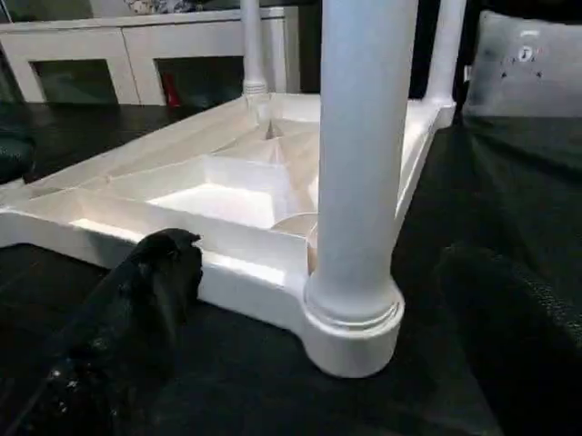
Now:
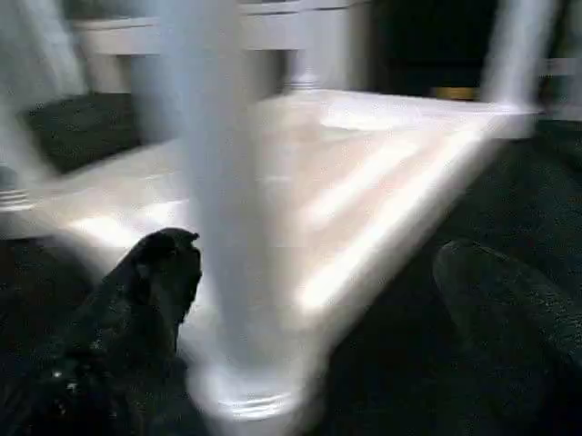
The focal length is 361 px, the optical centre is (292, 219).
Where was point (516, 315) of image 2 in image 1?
on the gripper
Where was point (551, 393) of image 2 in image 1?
on the gripper
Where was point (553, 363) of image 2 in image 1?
on the gripper
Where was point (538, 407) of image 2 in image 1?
on the gripper
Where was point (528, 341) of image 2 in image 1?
on the gripper
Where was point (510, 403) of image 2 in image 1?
on the gripper
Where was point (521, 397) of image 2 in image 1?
on the gripper
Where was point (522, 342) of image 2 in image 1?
on the gripper
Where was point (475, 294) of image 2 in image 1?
on the gripper
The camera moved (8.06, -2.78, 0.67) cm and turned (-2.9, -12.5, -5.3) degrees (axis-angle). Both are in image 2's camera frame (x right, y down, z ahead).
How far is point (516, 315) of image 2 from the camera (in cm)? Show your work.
In image 1: it moves with the camera, so can't triangulate
Estimated depth ≈ 6.8 cm
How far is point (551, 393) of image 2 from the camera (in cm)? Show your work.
In image 1: it moves with the camera, so can't triangulate
Estimated depth ≈ 6.2 cm
